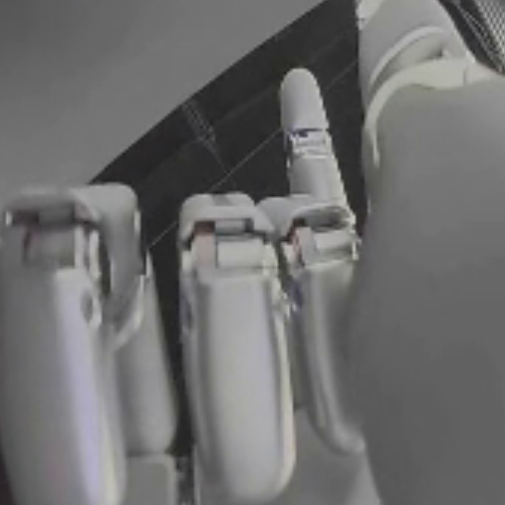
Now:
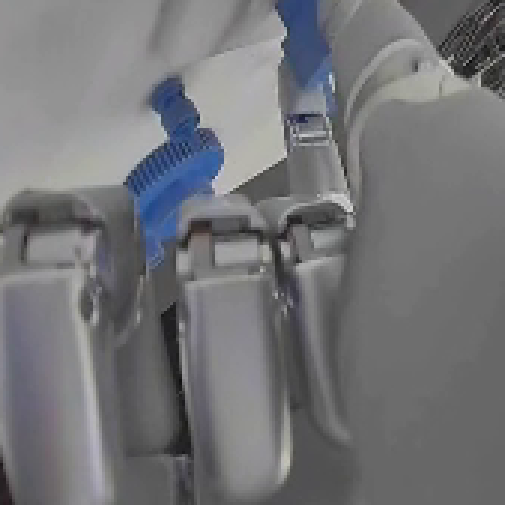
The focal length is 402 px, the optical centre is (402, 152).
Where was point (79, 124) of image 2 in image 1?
out of view
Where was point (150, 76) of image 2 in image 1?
out of view
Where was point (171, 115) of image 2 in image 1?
out of view
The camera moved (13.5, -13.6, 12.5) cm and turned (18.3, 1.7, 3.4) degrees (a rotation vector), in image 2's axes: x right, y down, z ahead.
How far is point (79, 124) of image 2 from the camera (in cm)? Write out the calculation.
Same point in image 1: out of view, so can't triangulate
Estimated depth ≈ 10.5 cm
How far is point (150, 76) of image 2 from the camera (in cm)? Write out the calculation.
Same point in image 1: out of view, so can't triangulate
Estimated depth ≈ 12.2 cm
